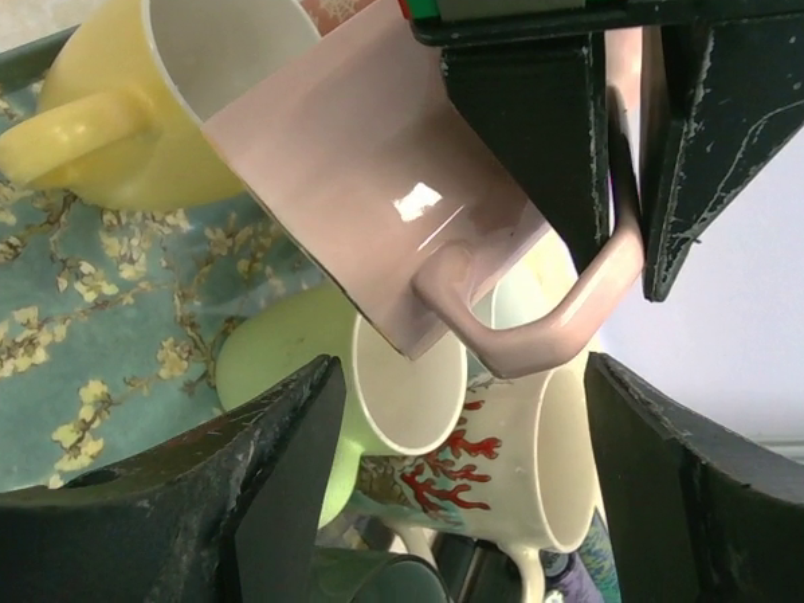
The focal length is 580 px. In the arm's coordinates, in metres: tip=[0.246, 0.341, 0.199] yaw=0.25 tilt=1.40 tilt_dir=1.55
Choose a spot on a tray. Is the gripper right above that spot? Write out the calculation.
Tray: pixel (82, 301)
Going straight down, the gripper lands at: (101, 418)
Offset right in the image ≈ -0.019 m
Offset up in the image ≈ 0.044 m
Image right, in the arm's axes = (cos(yaw), sin(yaw)) = (cos(0.25), sin(0.25)) = (0.969, 0.247)
Image up, in the arm's axes = (-sin(yaw), cos(yaw)) = (-0.247, 0.969)
Move = offset right · image right + offset up · image up = -0.019 · (0.969, 0.247) + 0.044 · (-0.247, 0.969) = (-0.029, 0.038) m
Goal = tip + move = (0.246, 0.341) + (-0.029, 0.038) = (0.217, 0.379) m
Distance to move = √((-0.029)² + 0.038²) = 0.048 m
Lined up (within 0.02 m)? 0.048 ≥ 0.02, so no
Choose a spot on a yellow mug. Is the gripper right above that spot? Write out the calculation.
Yellow mug: pixel (200, 26)
Going straight down, the gripper lands at: (101, 418)
Offset right in the image ≈ -0.036 m, after correcting for the viewing angle (in raw pixels, the point is right of the landing spot)
Offset up in the image ≈ 0.136 m
Image right, in the arm's axes = (cos(yaw), sin(yaw)) = (cos(0.25), sin(0.25)) = (0.969, 0.247)
Image up, in the arm's axes = (-sin(yaw), cos(yaw)) = (-0.247, 0.969)
Move = offset right · image right + offset up · image up = -0.036 · (0.969, 0.247) + 0.136 · (-0.247, 0.969) = (-0.068, 0.123) m
Goal = tip + move = (0.246, 0.341) + (-0.068, 0.123) = (0.178, 0.464) m
Distance to move = √((-0.068)² + 0.123²) = 0.141 m
Lined up (within 0.02 m)? 0.141 ≥ 0.02, so no
